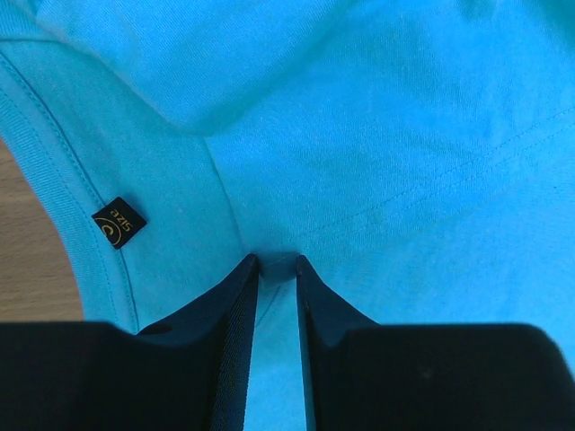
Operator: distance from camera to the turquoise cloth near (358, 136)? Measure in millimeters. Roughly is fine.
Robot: 135
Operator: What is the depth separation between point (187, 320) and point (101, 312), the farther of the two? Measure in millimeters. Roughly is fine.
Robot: 73
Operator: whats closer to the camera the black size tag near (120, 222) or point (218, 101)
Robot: point (218, 101)
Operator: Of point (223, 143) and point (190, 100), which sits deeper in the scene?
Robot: point (223, 143)
